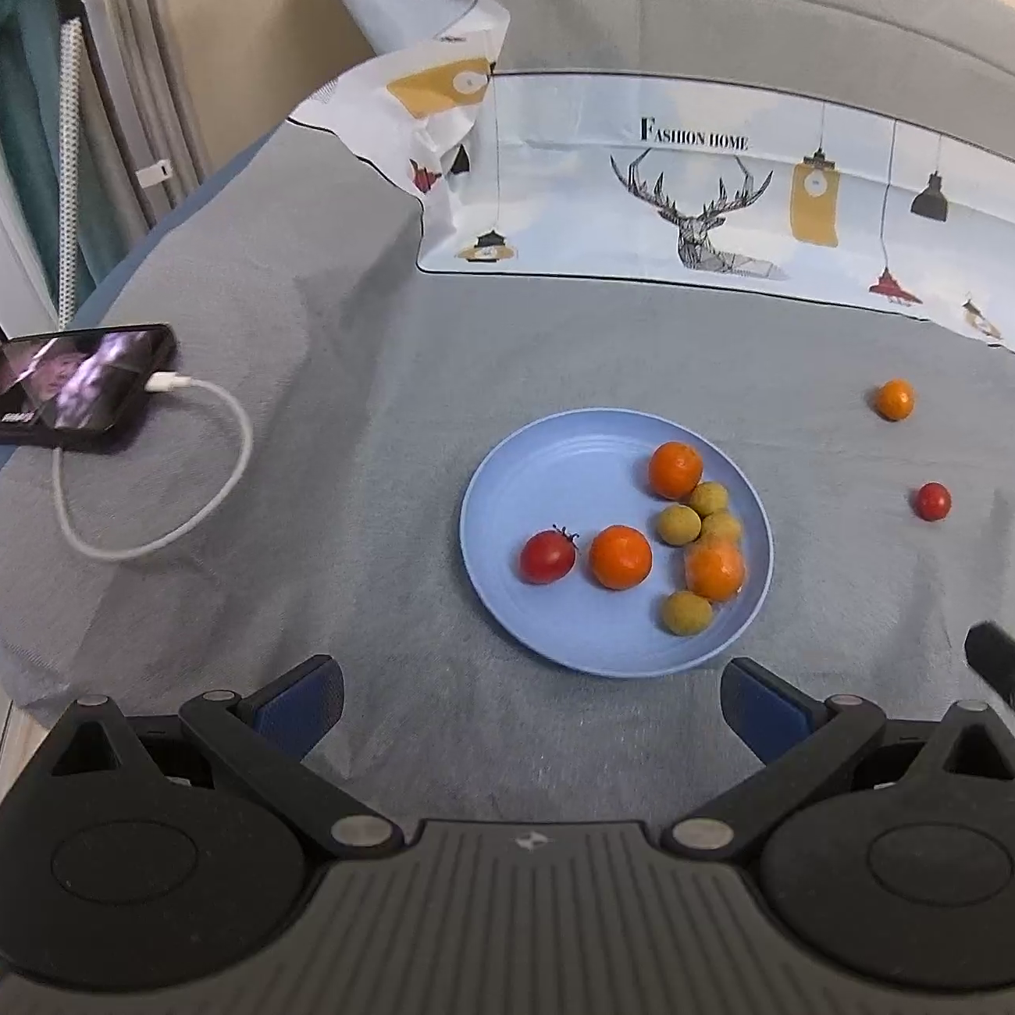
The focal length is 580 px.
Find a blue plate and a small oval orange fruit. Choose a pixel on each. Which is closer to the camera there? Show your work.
Blue plate: pixel (576, 470), depth ≈ 39.3 cm
Small oval orange fruit: pixel (715, 568), depth ≈ 32.9 cm
Compare the depths: 32.9 < 39.3
Answer: small oval orange fruit
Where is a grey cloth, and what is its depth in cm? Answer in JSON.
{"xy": [377, 375], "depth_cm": 43.7}
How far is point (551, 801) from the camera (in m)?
0.284
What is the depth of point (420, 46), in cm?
42.4
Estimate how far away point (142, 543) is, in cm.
20.4
